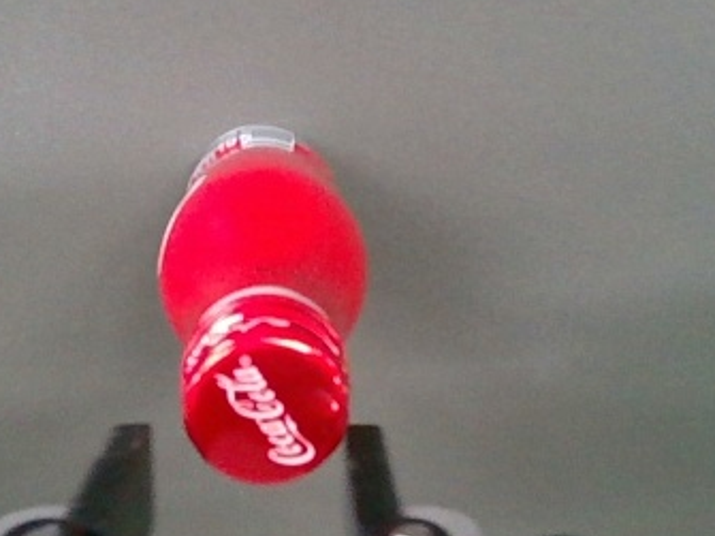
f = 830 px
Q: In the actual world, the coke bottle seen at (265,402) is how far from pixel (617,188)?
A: 0.236 m
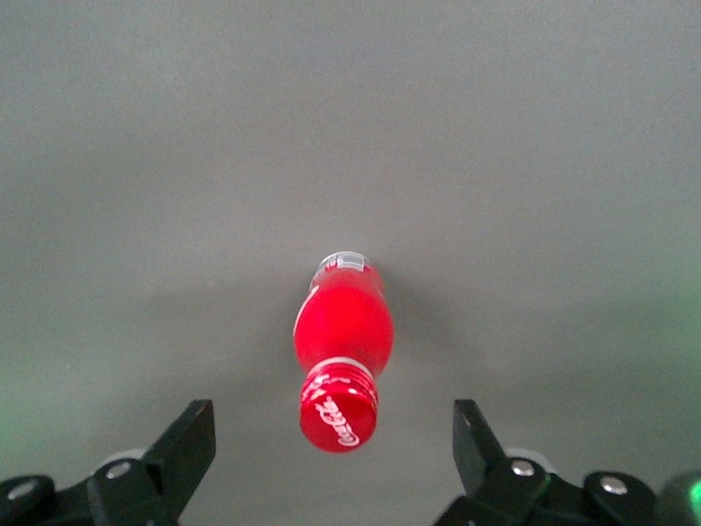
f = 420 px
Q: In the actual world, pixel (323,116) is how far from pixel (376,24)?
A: 0.072 m
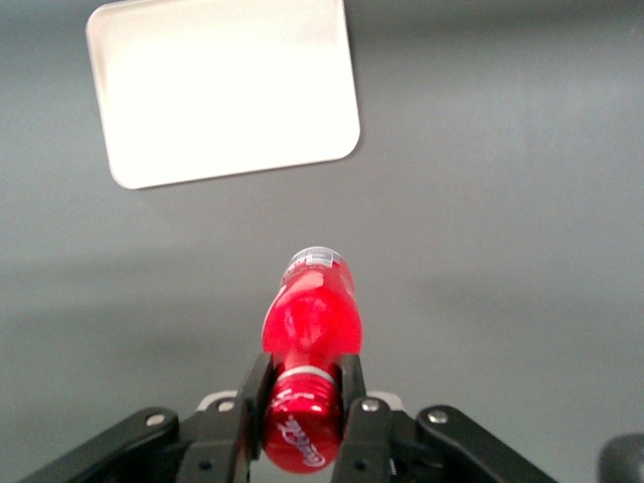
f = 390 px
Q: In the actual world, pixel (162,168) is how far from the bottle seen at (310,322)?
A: 0.510 m
